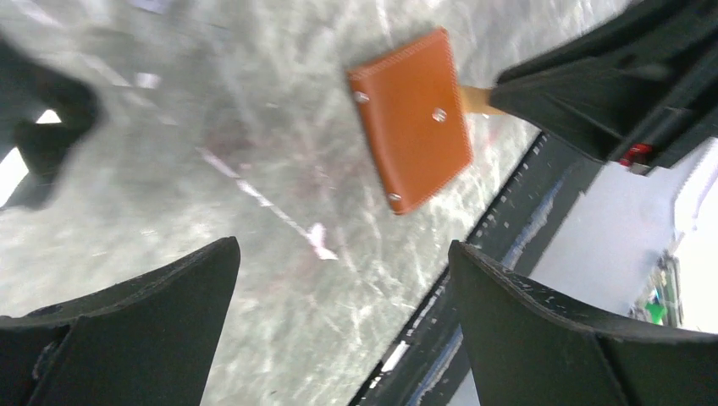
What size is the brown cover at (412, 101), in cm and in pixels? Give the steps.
Physical size ≈ 10.2 cm
Opposite edges: (396, 50), (440, 188)
Apparent size = √((440 − 396)² + (188 − 50)²) = 145 px
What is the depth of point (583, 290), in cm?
50.8
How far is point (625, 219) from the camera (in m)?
0.529
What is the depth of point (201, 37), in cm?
17.4
